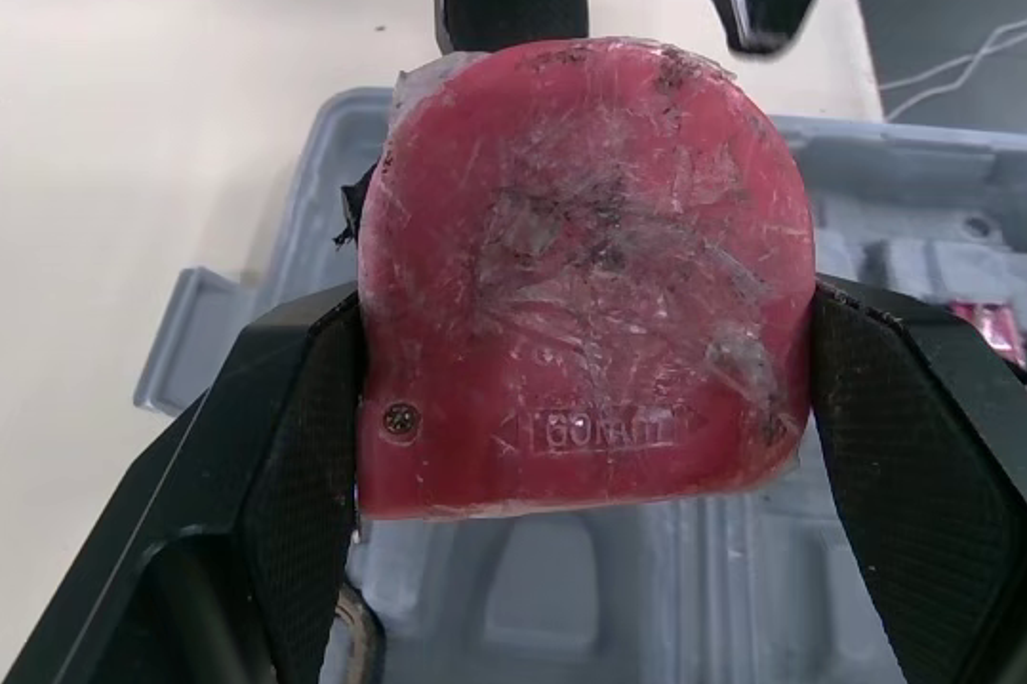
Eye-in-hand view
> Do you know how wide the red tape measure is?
About 2.3 inches.
